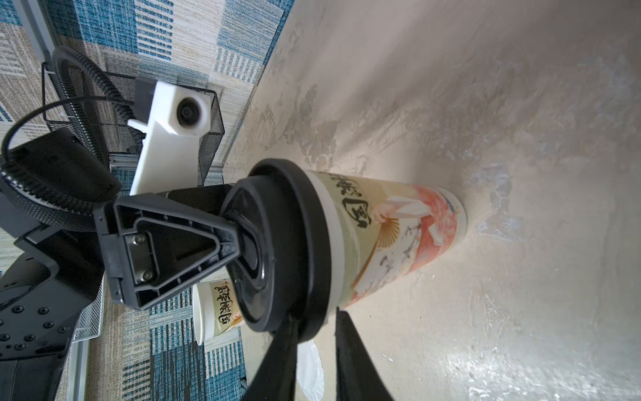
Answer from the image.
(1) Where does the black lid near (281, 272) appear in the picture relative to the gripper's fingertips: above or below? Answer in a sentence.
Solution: In the picture, the black lid near (281, 272) is above the gripper's fingertips.
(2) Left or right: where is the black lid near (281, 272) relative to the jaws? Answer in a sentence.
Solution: The side of the gripper that the black lid near (281, 272) is on is the left.
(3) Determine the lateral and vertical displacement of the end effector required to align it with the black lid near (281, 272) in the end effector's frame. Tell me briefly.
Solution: Move the gripper 1.5 cm left and 2.3 cm up.
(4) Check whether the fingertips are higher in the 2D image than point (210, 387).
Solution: Yes.
